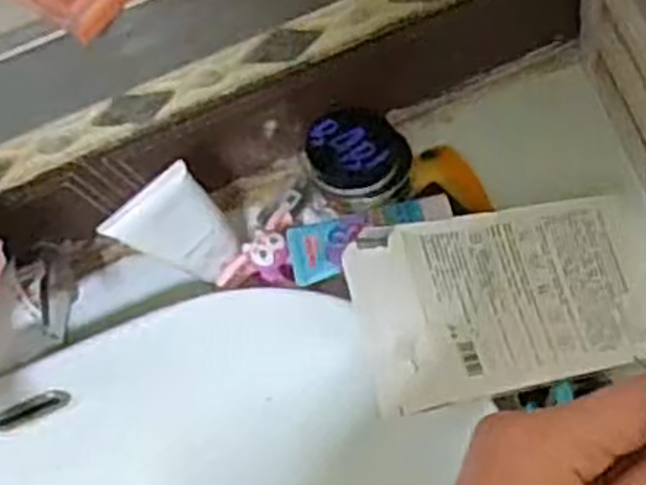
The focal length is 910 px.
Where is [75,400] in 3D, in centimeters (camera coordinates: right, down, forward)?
(-16.8, 11.3, 70.4)

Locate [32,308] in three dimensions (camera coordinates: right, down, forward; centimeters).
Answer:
(-17.9, 4.2, 63.8)

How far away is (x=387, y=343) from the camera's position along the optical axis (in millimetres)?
595

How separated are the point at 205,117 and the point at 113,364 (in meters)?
0.197

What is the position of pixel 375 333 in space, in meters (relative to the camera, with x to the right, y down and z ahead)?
(0.038, 0.059, 0.596)

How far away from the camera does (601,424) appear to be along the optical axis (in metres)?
0.264

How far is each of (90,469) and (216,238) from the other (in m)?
0.213

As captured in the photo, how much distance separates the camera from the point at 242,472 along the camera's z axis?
75.4 centimetres

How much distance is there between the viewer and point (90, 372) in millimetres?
703

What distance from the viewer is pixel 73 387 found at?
701 mm

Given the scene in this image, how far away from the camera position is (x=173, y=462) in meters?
0.739

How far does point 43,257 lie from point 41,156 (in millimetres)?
74

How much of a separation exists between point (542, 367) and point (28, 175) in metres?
0.348

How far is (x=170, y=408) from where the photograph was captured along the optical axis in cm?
72.9

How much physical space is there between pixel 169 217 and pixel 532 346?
242 millimetres

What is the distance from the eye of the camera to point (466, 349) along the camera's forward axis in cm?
56.6

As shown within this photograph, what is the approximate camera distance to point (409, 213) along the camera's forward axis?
25.75 inches
